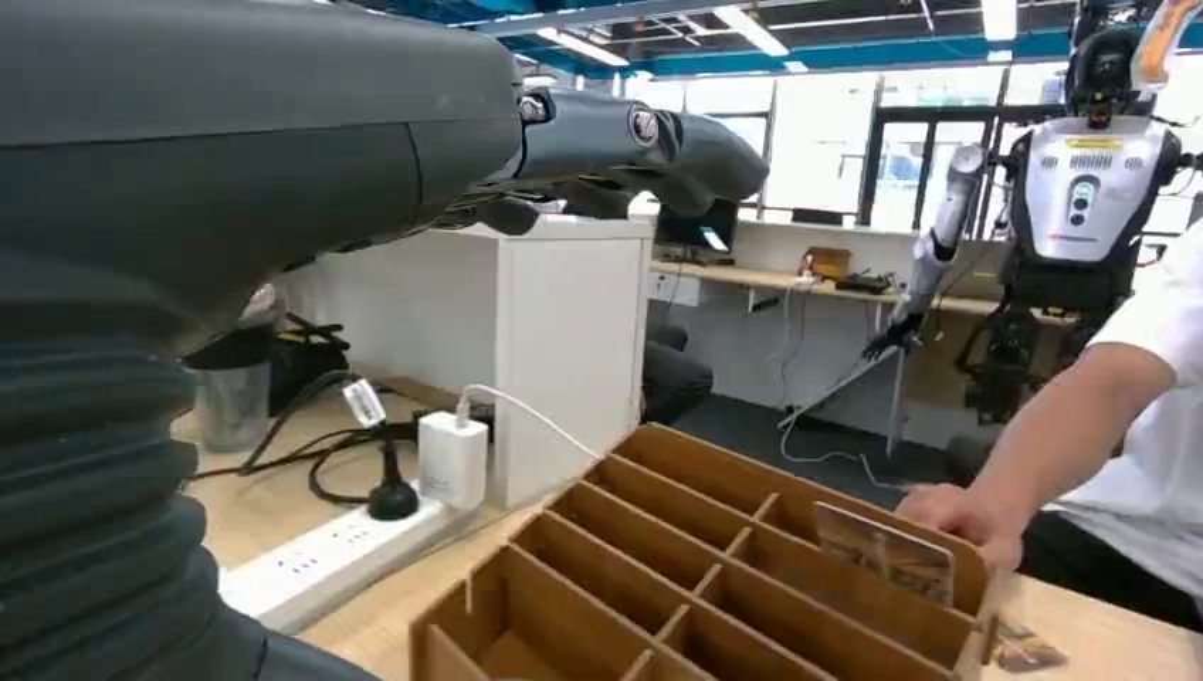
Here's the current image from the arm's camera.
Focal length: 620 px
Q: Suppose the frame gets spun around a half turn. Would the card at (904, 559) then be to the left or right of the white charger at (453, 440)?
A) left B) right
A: A) left
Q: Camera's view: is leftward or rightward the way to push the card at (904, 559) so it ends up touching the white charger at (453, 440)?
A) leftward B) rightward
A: A) leftward
